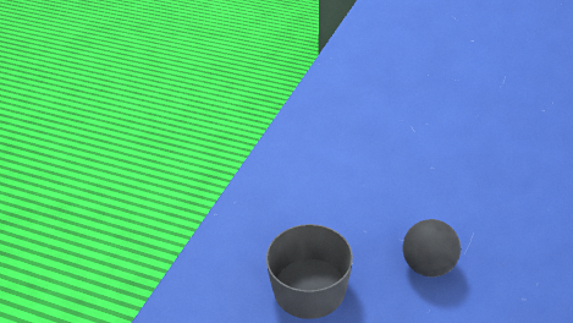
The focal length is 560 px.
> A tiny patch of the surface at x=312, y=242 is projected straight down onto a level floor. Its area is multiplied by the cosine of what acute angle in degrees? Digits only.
85
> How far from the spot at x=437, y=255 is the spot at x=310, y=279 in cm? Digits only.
9.5
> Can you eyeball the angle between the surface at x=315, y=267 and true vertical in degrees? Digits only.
90
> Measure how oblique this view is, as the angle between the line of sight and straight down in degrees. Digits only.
49
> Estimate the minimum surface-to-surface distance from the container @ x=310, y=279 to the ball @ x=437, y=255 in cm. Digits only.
4.2
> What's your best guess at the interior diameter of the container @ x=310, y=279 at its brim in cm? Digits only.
5.8
